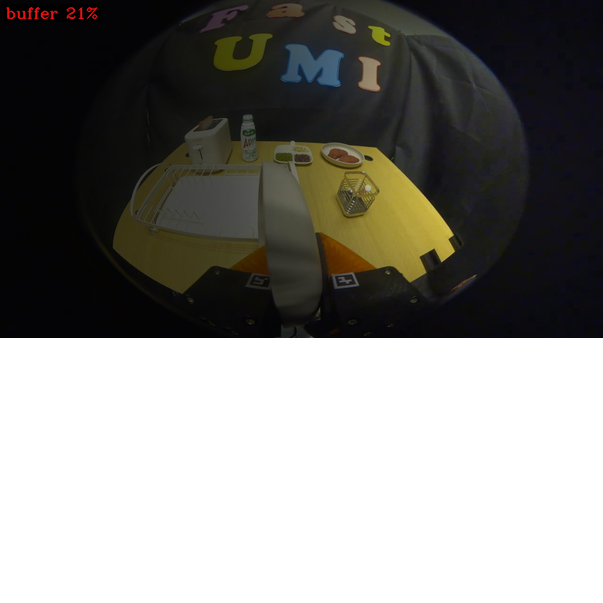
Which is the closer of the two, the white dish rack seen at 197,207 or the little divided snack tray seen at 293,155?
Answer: the white dish rack
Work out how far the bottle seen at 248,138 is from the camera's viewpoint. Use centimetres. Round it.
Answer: ~50 centimetres
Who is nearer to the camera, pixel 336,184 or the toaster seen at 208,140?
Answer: the toaster seen at 208,140
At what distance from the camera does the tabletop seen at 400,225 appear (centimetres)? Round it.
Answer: ~34 centimetres
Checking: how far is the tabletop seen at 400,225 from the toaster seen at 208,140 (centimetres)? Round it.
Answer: ~62 centimetres
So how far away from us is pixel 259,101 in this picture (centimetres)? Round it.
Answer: ~69 centimetres
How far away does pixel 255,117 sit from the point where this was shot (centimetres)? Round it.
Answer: ~73 centimetres
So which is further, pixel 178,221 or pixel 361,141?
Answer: pixel 361,141
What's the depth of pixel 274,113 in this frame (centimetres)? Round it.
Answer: ~75 centimetres
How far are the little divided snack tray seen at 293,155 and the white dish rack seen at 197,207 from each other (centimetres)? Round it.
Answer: ~42 centimetres
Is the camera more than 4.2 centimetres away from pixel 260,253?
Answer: yes
